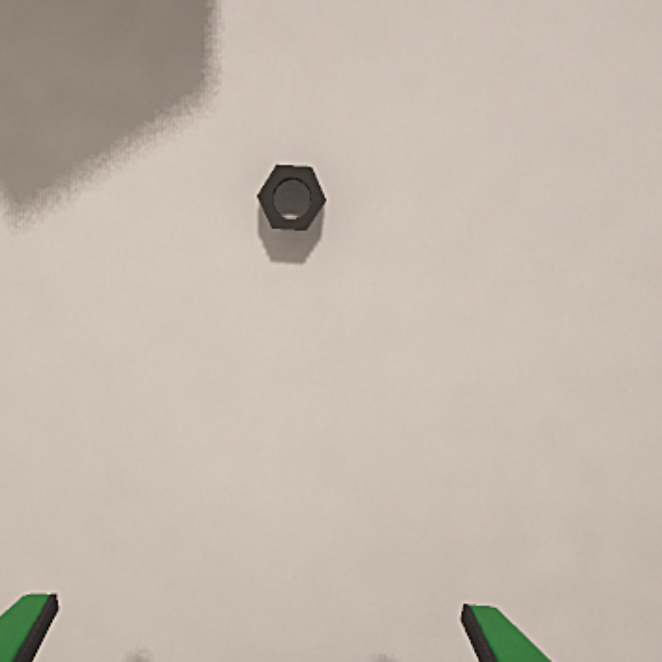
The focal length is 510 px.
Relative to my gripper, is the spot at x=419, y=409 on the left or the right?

It's right for the spot at x=419, y=409.

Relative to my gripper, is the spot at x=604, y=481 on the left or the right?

It's right for the spot at x=604, y=481.

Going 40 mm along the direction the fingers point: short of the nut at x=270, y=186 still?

Yes.

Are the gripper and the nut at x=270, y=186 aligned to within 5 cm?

No.

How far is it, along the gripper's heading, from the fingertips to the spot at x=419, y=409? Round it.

The spot at x=419, y=409 is 7 cm ahead.

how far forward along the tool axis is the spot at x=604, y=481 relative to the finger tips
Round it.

About 6 cm along the axis.

